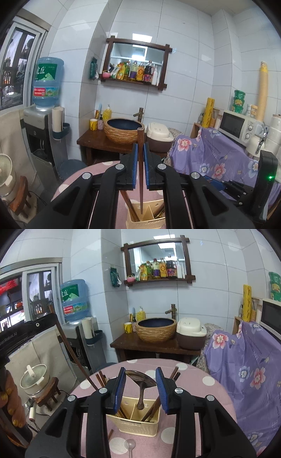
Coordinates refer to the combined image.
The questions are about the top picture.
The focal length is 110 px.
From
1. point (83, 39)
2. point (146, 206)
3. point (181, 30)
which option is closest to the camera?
point (146, 206)

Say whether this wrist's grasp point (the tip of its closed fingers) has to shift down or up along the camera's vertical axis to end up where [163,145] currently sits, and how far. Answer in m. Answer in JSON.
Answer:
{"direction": "down", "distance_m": 0.181}

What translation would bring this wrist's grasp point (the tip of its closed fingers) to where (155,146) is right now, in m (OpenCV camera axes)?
(0.116, 0.186, 0.705)

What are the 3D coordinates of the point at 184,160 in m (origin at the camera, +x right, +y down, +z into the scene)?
(0.382, 0.362, 0.831)

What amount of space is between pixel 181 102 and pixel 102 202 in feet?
4.42

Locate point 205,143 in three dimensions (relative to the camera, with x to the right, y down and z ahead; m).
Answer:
(0.710, 0.276, 1.011)

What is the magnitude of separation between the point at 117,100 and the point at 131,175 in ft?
3.88

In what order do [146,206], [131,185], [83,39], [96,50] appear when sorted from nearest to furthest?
[131,185] < [146,206] < [83,39] < [96,50]

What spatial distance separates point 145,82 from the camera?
3.526 ft

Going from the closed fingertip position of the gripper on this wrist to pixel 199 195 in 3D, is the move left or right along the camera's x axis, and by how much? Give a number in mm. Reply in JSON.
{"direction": "right", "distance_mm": 34}

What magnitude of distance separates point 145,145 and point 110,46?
1.28 metres

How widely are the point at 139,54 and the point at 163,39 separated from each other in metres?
0.37

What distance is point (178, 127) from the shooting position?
1338 mm

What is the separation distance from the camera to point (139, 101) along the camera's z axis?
122.1 centimetres

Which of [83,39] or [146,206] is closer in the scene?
[146,206]

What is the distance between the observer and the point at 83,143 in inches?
31.54

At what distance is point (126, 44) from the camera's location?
3.451ft

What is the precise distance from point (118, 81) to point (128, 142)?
0.68 metres

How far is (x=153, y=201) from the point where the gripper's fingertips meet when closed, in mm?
266

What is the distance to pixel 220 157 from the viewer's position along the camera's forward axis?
0.74 metres

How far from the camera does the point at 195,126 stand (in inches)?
51.42

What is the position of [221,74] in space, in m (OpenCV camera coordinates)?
(1.050, -0.559, 1.016)

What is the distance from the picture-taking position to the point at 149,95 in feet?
3.98

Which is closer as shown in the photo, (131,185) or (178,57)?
(131,185)

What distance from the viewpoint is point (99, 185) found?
0.06m

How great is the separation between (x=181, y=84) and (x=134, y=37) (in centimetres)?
81.1
